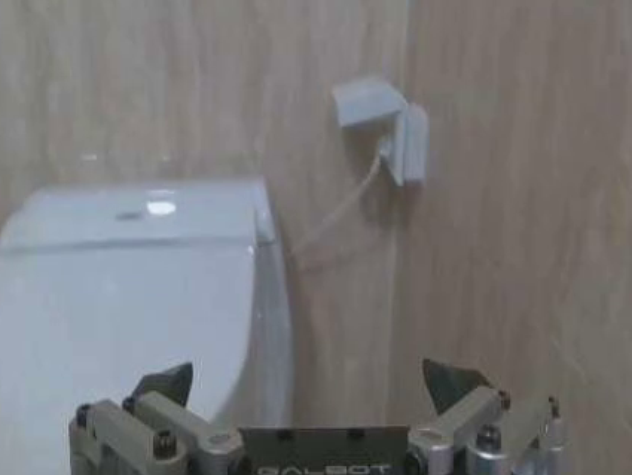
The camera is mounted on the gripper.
how far away is the spot at pixel (x=262, y=96) from the camera in this shot From the lens, the spot at pixel (x=262, y=96) is about 94.8 centimetres away.
Find the distance between the spot at pixel (x=527, y=37) and the camera. The picture puts the spot at pixel (x=527, y=37) at a depth of 52.7 centimetres.
Can you tell if the spot at pixel (x=620, y=297) is more than 90 centimetres away from the camera? (Y/N) N.
What's the distance from my viewpoint to the spot at pixel (x=440, y=441)? The distance from the camera to the spot at pixel (x=440, y=441) is 13.8 centimetres.
Assess if the spot at pixel (x=549, y=142) is at a larger distance from the camera than the spot at pixel (x=213, y=292). (Y/N) N.
How far back from the lens is the spot at pixel (x=17, y=54)? The spot at pixel (x=17, y=54) lies at roughly 86.2 centimetres from the camera.
Based on this photo, what's the distance between the spot at pixel (x=17, y=54) and the spot at pixel (x=213, y=292)? distance from the spot at pixel (x=17, y=54) to the spot at pixel (x=213, y=292) is roughly 59.3 centimetres
How far does the spot at pixel (x=549, y=142) sit from the spot at pixel (x=262, y=96)? A straight line from the spot at pixel (x=262, y=96) to the spot at pixel (x=549, y=142) would be 58.5 centimetres long.
